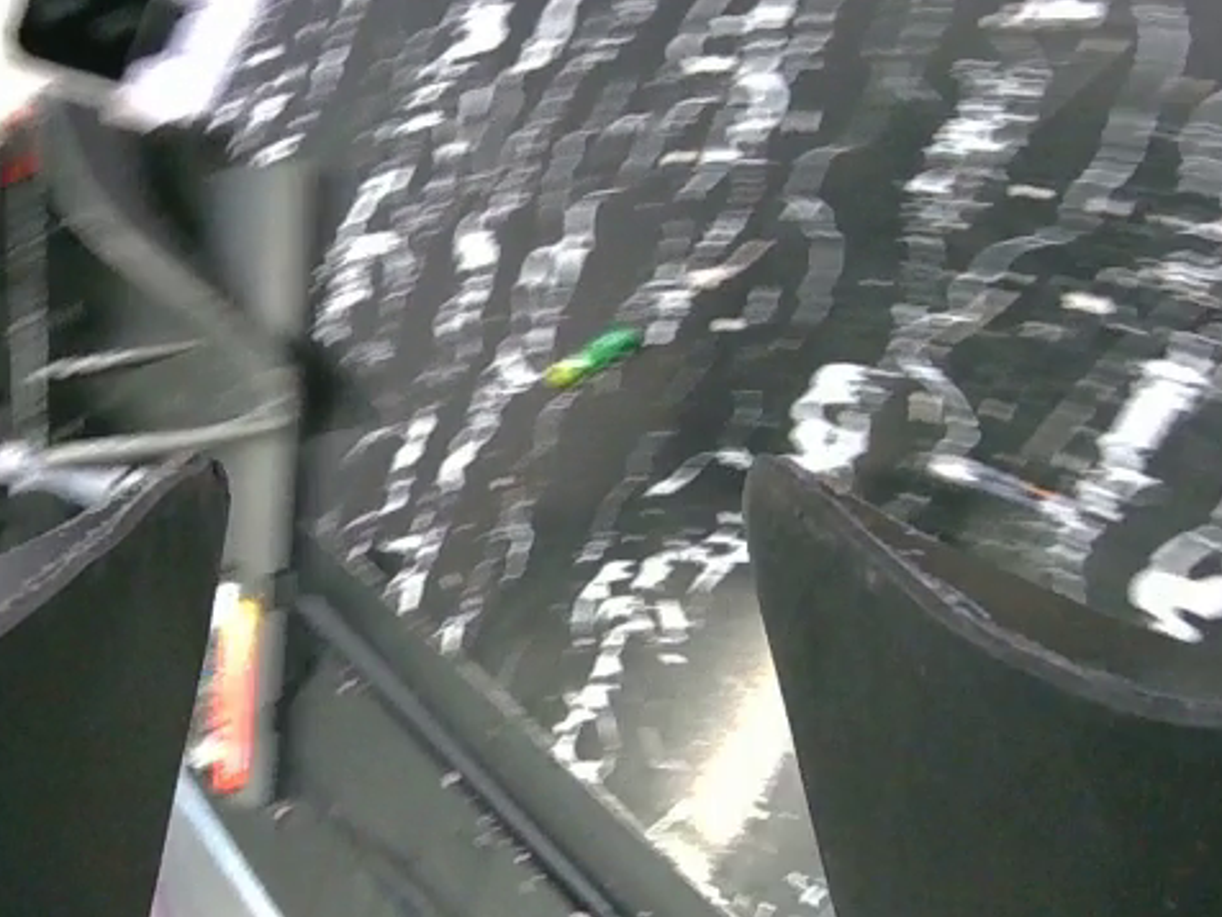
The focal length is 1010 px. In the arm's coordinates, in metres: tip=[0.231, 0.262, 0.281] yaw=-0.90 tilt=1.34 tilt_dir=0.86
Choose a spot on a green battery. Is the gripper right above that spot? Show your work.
Green battery: pixel (614, 345)
Where the gripper would land: (972, 651)
Offset right in the image ≈ -0.125 m
Offset up in the image ≈ 0.143 m
Image right, in the arm's axes = (cos(yaw), sin(yaw)) = (cos(-0.90), sin(-0.90)) = (0.622, -0.783)
Image up, in the arm's axes = (-sin(yaw), cos(yaw)) = (0.783, 0.622)
Move = offset right × image right + offset up × image up = -0.125 × (0.622, -0.783) + 0.143 × (0.783, 0.622) = (0.034, 0.187) m
New position = tip + move = (0.231, 0.262) + (0.034, 0.187) = (0.265, 0.449) m
Distance to move = √(0.034² + 0.187²) = 0.190 m
Lined up (within 0.02 m)? 0.190 ≥ 0.02, so no
